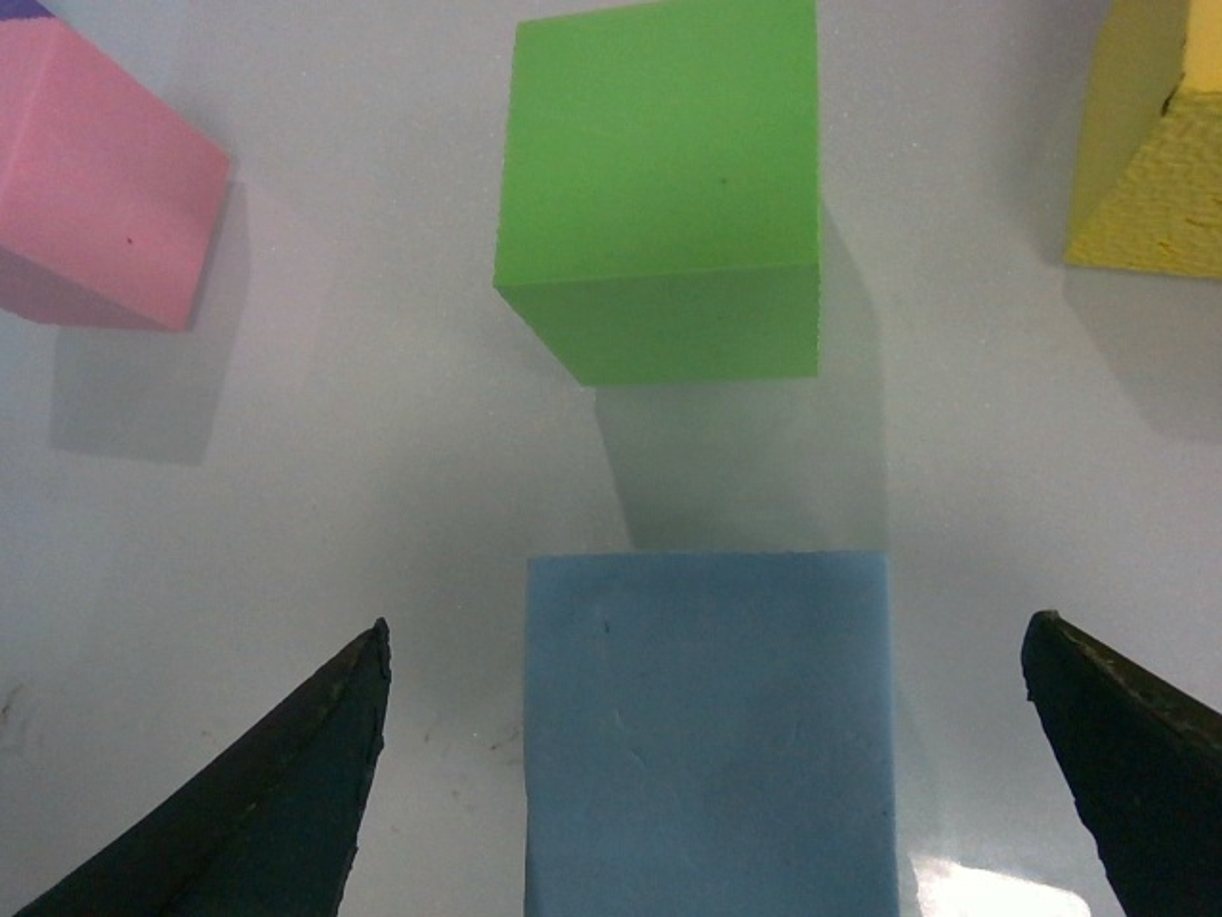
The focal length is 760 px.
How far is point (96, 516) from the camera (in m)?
0.239
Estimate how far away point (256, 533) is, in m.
0.224
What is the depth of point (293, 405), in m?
0.230
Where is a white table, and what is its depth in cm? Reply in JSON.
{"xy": [344, 423], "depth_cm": 22.5}
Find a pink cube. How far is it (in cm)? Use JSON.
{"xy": [96, 182], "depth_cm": 20.4}
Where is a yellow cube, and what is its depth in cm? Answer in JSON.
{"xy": [1158, 155], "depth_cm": 14.0}
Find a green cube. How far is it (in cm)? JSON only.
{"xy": [669, 182], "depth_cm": 14.3}
